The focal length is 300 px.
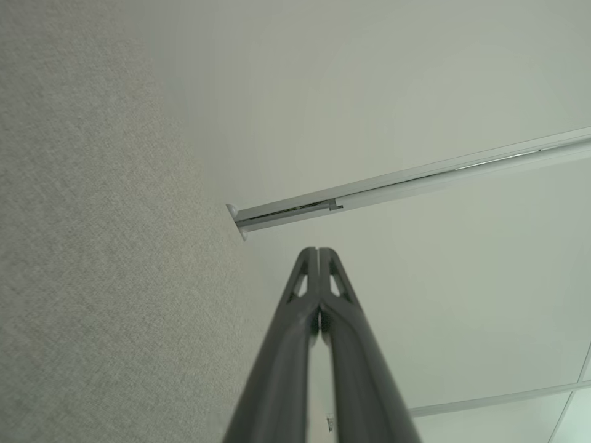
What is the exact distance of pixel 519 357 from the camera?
0.985 meters

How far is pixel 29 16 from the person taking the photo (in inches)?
7.66

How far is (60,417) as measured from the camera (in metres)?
0.145

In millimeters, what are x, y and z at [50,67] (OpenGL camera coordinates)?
(-152, 96, -200)

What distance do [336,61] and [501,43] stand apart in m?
0.326

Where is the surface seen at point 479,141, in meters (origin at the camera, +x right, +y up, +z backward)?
(0.417, 0.182, -0.655)

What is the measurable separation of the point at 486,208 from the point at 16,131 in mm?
844

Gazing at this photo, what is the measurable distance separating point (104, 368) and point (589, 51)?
35.38 inches

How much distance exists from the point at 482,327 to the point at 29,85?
1157 mm

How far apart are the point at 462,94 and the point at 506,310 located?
0.697 metres

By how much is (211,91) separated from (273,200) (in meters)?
0.271

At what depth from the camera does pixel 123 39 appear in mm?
296

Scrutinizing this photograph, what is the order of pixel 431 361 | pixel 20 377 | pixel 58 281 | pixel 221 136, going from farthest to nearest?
pixel 431 361 → pixel 221 136 → pixel 58 281 → pixel 20 377

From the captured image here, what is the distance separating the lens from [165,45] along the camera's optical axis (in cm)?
61.7

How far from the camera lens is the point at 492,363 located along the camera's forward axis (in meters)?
1.013

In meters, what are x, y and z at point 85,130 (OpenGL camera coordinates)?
(-0.138, 0.060, -0.212)

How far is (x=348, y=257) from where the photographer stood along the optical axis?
0.832m

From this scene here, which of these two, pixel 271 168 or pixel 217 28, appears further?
pixel 271 168

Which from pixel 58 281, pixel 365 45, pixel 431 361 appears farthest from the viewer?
pixel 431 361

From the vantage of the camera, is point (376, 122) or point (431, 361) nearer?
point (376, 122)

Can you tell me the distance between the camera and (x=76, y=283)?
17.3cm

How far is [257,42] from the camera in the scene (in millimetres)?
602

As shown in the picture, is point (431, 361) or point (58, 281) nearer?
point (58, 281)
